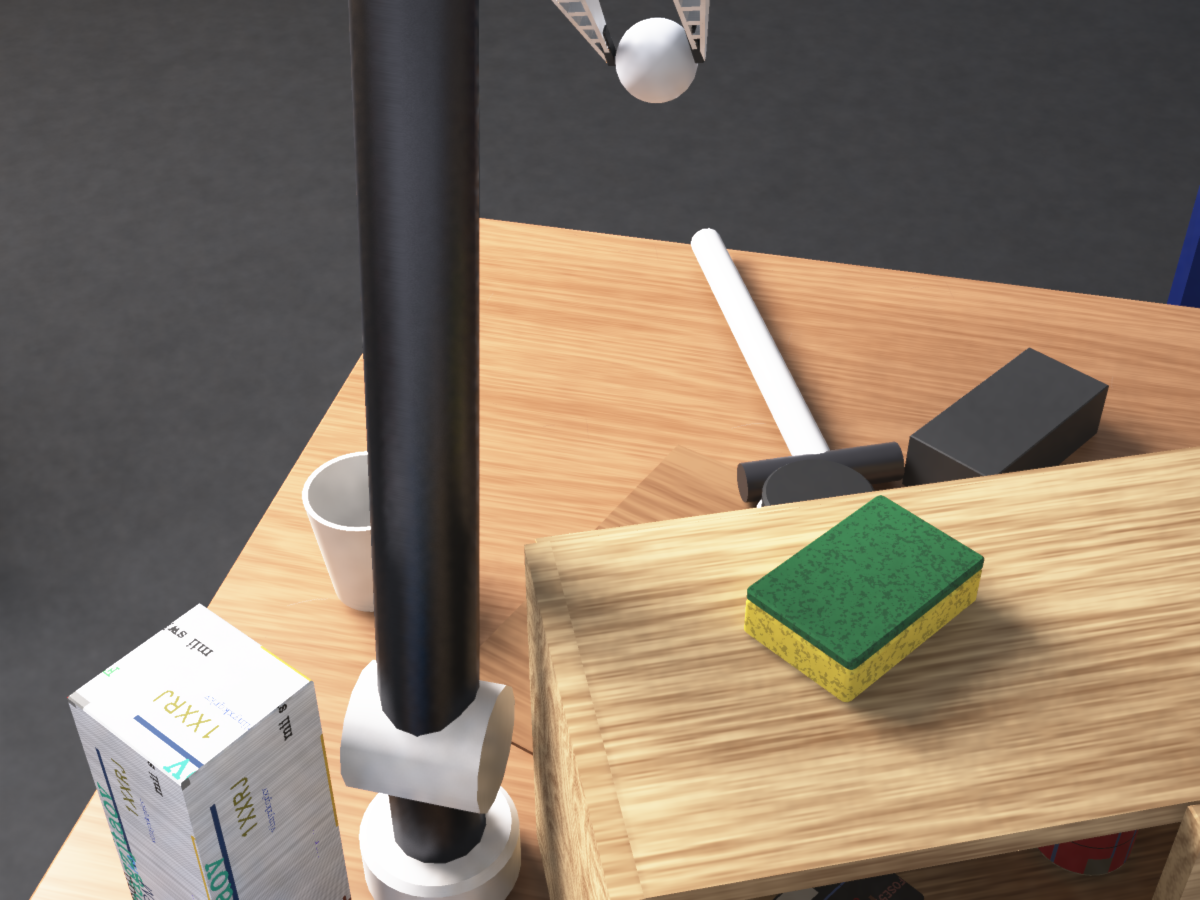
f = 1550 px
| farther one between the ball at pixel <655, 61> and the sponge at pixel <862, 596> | the ball |
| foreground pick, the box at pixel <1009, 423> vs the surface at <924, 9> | the box at pixel <1009, 423> |
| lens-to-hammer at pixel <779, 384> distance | 111.0 centimeters |
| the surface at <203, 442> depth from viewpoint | 225.3 centimeters |
